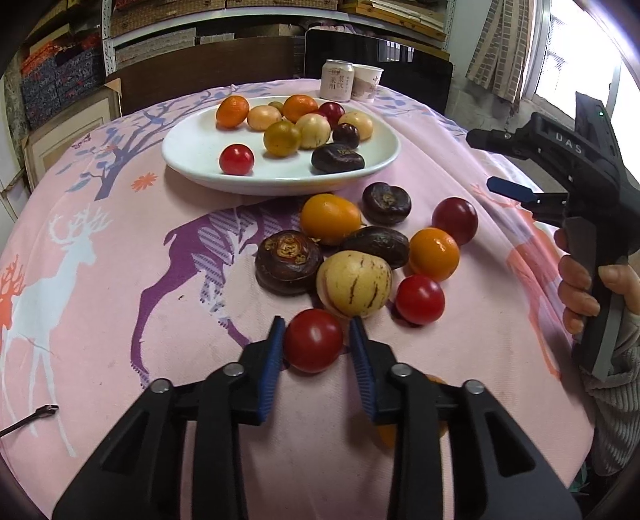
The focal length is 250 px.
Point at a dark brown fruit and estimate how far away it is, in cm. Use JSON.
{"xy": [289, 261], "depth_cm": 13.7}
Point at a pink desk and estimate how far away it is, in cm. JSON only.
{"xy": [120, 280], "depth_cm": 13.6}
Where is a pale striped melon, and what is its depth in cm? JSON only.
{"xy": [354, 278], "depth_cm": 11.5}
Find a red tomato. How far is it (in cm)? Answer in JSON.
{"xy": [313, 340], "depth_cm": 10.6}
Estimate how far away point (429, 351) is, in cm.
12.9
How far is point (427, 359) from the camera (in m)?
0.13
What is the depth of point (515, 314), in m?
0.14
